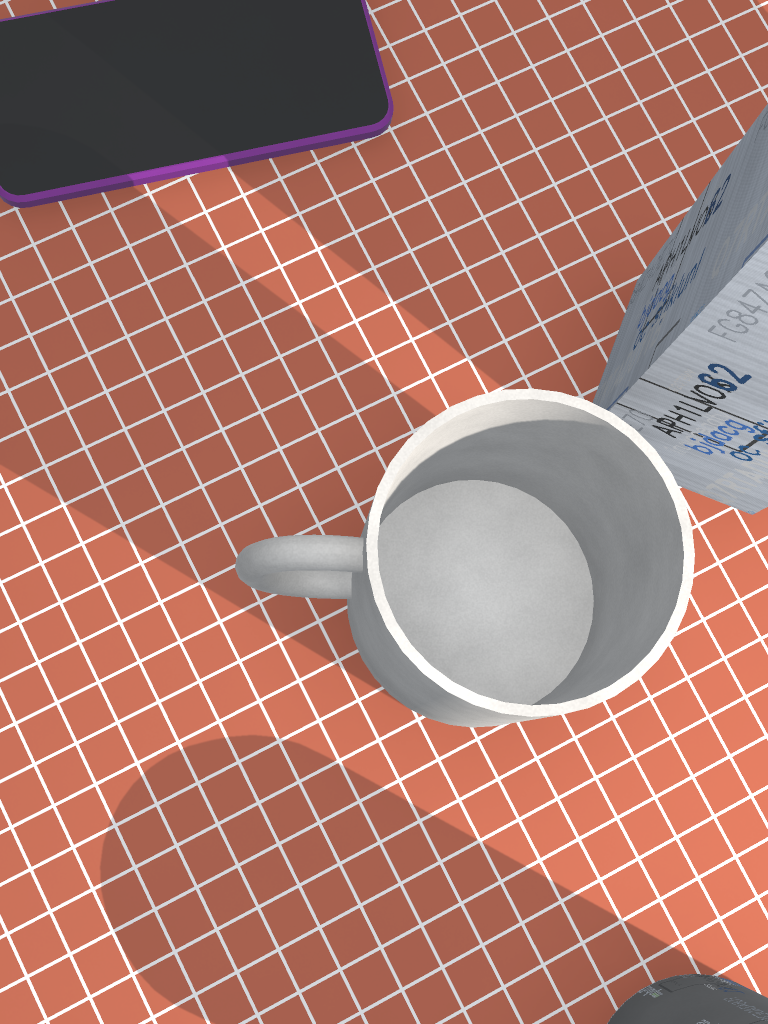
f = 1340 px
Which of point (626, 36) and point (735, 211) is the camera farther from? Point (626, 36).
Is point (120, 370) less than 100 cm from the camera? Yes.
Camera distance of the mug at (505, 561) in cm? Around 47.2 cm.
